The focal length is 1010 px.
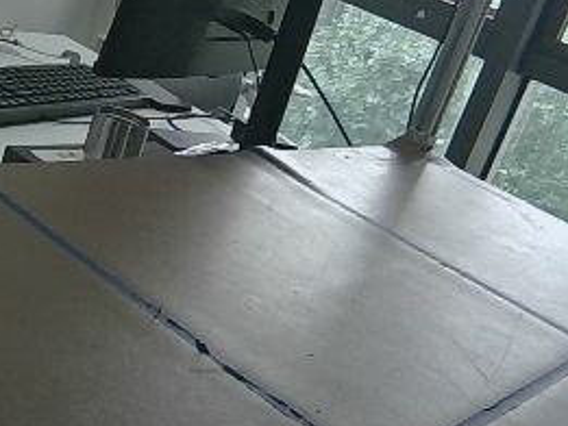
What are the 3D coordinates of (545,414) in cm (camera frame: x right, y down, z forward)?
(18.2, 14.1, 76.0)

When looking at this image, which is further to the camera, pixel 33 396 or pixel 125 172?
pixel 125 172

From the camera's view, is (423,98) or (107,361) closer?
(107,361)

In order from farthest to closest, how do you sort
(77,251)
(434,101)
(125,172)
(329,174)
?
(434,101), (329,174), (125,172), (77,251)

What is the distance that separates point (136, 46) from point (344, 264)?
0.350 m

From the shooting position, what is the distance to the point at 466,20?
4.405 feet

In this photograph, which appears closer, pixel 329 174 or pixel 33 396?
pixel 33 396

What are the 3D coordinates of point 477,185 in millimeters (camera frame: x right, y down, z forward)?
(248, -37, 1353)

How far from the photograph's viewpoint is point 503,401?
753 millimetres

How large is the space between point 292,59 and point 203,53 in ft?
0.368

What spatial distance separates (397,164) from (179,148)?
0.908 feet

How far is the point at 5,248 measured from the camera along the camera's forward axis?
2.212 ft

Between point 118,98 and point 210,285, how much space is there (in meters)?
0.754

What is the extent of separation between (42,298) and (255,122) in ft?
2.184

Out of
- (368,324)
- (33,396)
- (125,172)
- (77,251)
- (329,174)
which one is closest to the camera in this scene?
(33,396)

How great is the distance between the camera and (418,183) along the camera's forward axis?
1251 millimetres

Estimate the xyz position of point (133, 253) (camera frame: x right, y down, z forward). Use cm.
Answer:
(-11.1, 3.0, 74.7)

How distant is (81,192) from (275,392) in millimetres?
277

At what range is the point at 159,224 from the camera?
2.674ft

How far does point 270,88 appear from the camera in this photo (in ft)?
4.086

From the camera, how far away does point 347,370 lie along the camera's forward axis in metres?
0.700

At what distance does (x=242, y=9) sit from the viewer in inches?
48.50

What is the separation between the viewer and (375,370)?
718 millimetres
